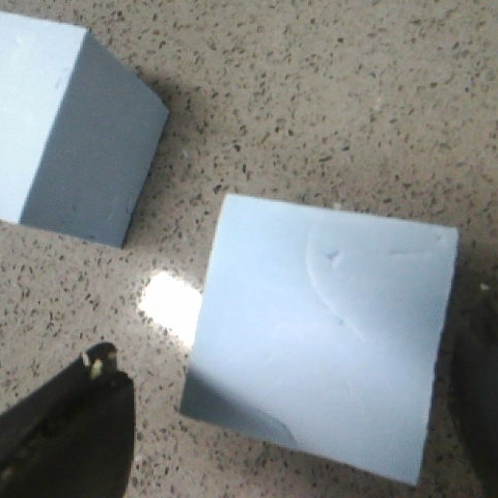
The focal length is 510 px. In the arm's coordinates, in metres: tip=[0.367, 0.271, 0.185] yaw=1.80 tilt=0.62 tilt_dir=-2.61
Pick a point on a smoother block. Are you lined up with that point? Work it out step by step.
Smoother block: pixel (323, 315)
Where the gripper would land if lowered straight down: (294, 376)
Error right in the picture: about 0.007 m
Error up in the picture: about 0.014 m
Picture right, in the arm's axes = (cos(yaw), sin(yaw)) = (cos(1.80), sin(1.80)) = (-0.227, 0.974)
Picture up, in the arm's axes = (-sin(yaw), cos(yaw)) = (-0.974, -0.227)
Move = error right * picture right + error up * picture up = 0.007 * (-0.227, 0.974) + 0.014 * (-0.974, -0.227) = (-0.015, 0.004) m
New position = tip + move = (0.367, 0.271) + (-0.015, 0.004) = (0.352, 0.275) m
Length of the move = sqrt((-0.015)^2 + 0.004^2) = 0.016 m
Lined up (within 0.02 m)? 0.016 < 0.02, so yes
